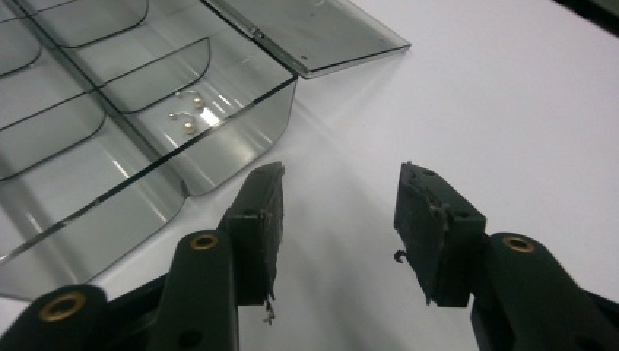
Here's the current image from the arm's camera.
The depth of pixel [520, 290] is 6 centimeters.
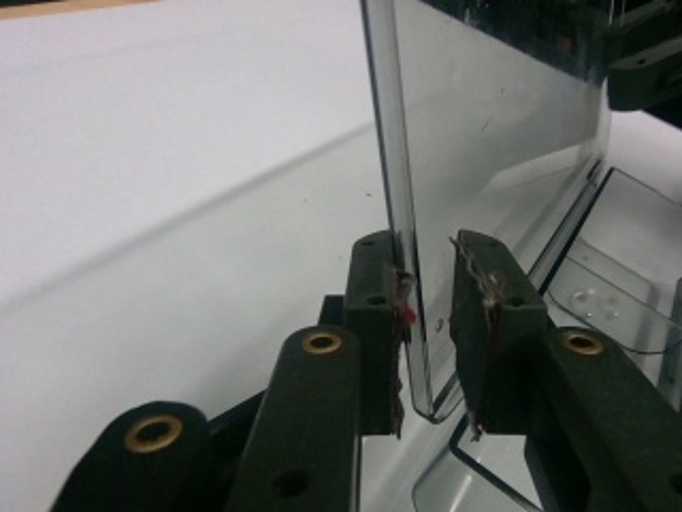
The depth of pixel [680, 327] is 18 centimeters.
